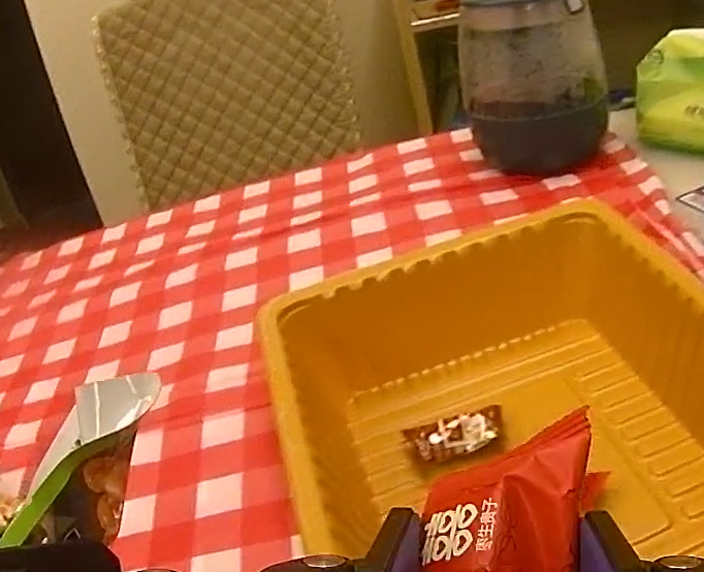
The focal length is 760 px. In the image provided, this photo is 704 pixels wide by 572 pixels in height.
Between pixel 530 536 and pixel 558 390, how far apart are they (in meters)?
0.291

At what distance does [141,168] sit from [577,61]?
3.099 ft

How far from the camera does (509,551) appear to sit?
0.419 ft

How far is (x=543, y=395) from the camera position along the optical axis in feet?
1.341

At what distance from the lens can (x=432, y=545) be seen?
132mm

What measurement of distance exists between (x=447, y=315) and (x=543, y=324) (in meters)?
0.061

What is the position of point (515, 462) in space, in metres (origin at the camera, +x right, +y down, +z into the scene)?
(0.031, 0.034, 0.143)

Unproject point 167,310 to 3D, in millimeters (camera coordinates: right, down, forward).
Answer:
(-151, 18, 617)

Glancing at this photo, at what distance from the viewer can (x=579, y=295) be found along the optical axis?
452 mm

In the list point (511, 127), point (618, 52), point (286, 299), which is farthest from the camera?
point (618, 52)

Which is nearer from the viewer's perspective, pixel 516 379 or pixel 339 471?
pixel 339 471

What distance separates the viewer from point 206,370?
52.3 cm

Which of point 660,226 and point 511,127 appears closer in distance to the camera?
point 660,226

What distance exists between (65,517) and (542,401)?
0.289 meters

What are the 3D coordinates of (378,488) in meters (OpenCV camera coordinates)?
(0.012, 0.103, 0.384)

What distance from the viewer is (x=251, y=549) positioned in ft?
1.222

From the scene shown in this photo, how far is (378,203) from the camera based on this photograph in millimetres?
672

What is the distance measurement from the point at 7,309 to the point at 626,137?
627mm

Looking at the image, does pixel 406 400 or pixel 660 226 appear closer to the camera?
pixel 406 400

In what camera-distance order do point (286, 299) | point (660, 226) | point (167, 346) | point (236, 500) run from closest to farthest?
point (236, 500)
point (286, 299)
point (660, 226)
point (167, 346)

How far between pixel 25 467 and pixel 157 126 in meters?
0.950

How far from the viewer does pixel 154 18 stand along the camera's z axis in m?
1.269

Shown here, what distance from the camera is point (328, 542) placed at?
0.280 metres
